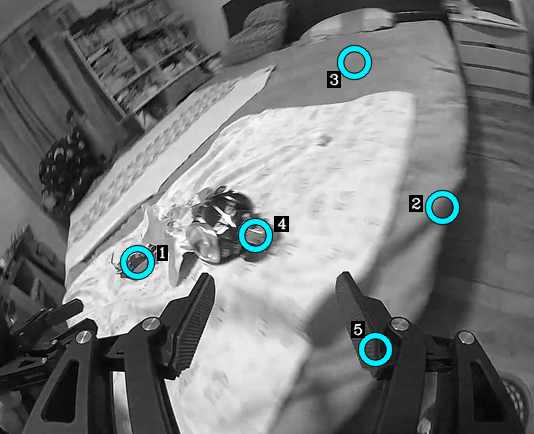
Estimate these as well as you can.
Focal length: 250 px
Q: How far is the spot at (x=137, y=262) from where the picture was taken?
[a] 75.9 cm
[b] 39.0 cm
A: [b] 39.0 cm
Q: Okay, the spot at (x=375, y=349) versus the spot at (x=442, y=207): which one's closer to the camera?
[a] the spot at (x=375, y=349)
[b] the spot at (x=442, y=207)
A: [a] the spot at (x=375, y=349)
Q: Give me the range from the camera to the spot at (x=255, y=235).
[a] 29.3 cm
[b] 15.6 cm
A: [a] 29.3 cm
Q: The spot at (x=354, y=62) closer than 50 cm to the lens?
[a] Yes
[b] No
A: [b] No
